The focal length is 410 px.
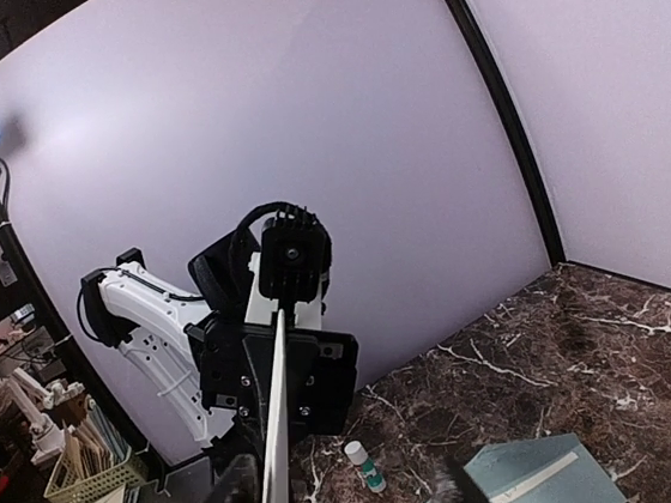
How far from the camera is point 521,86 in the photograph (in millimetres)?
733

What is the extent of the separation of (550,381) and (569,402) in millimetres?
60

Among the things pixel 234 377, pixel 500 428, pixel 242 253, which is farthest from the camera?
pixel 500 428

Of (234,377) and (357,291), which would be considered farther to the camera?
(357,291)

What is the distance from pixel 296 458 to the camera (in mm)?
641

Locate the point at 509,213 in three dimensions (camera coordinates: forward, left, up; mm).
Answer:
(844, -381, 84)

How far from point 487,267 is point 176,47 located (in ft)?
2.502

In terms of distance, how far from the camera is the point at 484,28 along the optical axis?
73.1 centimetres

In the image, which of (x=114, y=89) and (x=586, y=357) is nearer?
(x=586, y=357)

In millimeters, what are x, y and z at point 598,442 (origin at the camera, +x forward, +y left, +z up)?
(390, -319, -230)

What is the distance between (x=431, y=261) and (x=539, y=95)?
40.3cm

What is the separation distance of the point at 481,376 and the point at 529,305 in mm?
207

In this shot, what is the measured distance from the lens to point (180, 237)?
703 millimetres

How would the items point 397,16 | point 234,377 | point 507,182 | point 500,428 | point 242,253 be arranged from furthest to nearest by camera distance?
1. point 507,182
2. point 397,16
3. point 500,428
4. point 242,253
5. point 234,377

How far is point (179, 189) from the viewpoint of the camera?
0.691 m

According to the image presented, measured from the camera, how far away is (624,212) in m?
0.616

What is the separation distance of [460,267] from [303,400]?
2.112 feet

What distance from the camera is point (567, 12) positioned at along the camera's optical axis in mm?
518

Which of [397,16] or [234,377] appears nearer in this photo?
[234,377]

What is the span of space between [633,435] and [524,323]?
0.344m

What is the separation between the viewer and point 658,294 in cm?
55.0

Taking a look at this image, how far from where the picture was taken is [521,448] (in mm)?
441

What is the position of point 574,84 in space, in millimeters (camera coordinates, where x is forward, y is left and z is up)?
(595, -415, 295)
